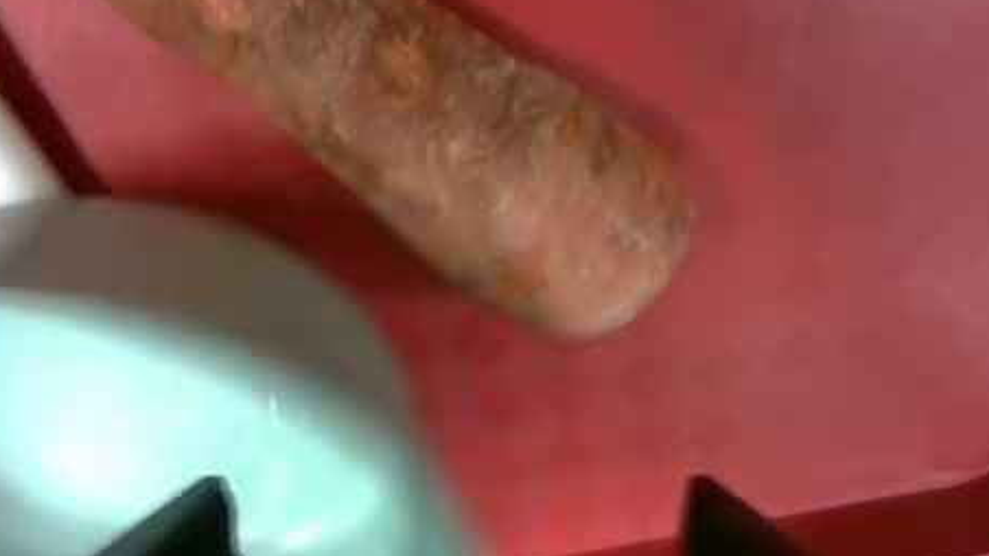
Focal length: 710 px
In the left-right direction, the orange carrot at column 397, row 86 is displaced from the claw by 0.3 inches left.
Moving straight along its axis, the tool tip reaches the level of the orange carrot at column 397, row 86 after 1.1 inches.
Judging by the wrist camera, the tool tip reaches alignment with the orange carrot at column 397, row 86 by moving up.
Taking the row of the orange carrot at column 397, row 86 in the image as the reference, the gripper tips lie below it.
